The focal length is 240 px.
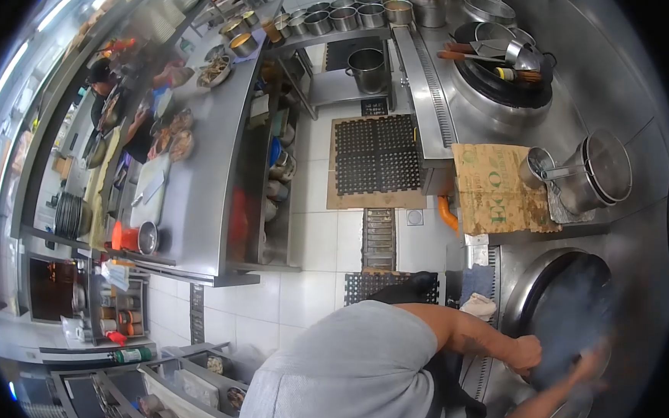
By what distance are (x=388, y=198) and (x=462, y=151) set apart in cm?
84.8

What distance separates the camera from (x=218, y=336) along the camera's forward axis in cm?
163.5

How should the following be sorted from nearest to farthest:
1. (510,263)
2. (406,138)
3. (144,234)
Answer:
(510,263) → (144,234) → (406,138)

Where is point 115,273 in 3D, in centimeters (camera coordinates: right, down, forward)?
(-221.8, 62.4, 152.2)

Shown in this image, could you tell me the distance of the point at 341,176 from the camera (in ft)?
5.367

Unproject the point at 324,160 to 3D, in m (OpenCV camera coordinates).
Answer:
(-0.076, -0.362, 1.723)

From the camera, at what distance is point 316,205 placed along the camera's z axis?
1616mm

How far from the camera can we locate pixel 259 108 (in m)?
1.333

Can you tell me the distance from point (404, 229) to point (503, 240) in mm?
799

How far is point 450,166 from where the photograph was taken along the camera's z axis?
771 mm

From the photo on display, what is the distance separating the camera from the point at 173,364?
107.4 centimetres

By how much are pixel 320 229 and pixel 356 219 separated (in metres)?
0.247

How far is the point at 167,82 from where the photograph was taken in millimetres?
975

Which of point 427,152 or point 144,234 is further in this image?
point 144,234

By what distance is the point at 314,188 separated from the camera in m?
1.654

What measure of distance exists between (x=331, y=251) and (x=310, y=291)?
0.997 ft

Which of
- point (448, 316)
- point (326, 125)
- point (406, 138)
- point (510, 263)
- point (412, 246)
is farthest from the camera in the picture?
point (326, 125)

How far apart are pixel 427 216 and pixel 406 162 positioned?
40.9cm

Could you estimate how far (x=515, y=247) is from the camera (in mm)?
631

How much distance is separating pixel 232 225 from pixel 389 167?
1072mm

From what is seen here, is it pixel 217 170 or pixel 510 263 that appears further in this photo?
pixel 217 170

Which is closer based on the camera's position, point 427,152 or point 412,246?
point 427,152

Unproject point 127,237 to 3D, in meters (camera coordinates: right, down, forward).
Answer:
(-1.054, 0.134, 0.840)
